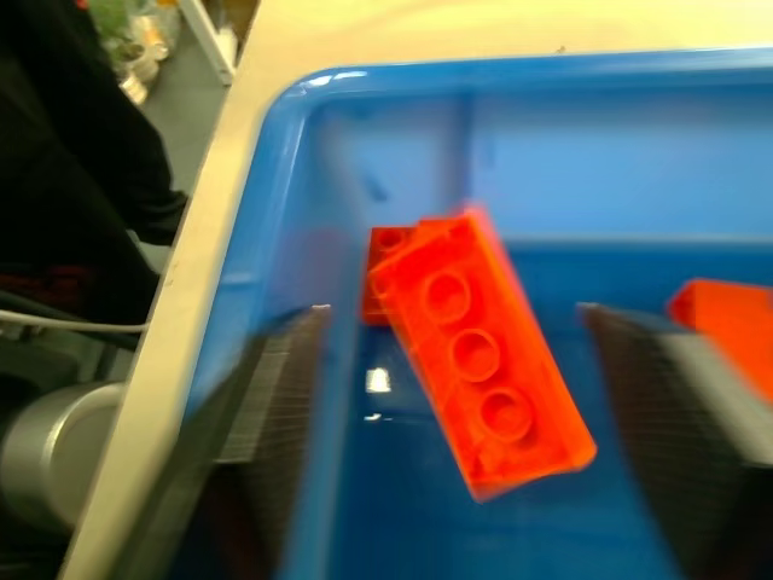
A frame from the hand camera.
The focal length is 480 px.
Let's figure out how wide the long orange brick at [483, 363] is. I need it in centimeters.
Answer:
3.1
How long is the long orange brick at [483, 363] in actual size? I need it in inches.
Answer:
2.7
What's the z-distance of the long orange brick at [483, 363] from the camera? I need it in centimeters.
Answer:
11.4
